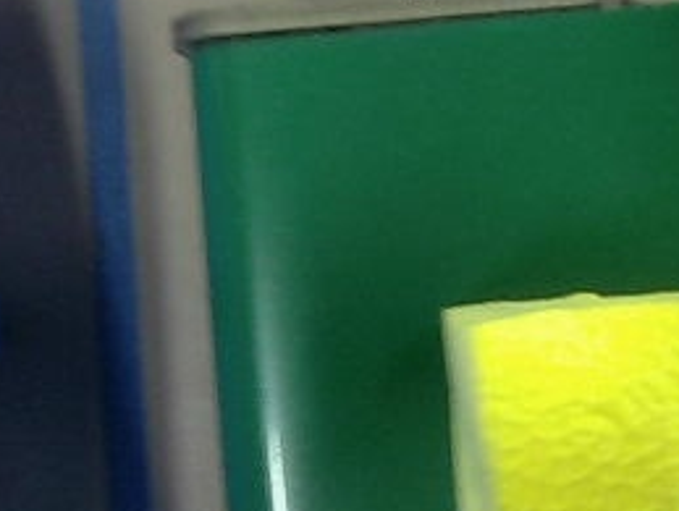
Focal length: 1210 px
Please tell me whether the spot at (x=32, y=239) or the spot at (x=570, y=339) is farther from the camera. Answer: spot at (x=32, y=239)
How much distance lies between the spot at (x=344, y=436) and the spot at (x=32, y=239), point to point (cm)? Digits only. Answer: 11.0
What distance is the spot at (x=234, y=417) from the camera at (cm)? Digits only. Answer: 22.8
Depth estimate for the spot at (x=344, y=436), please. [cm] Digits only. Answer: 22.4
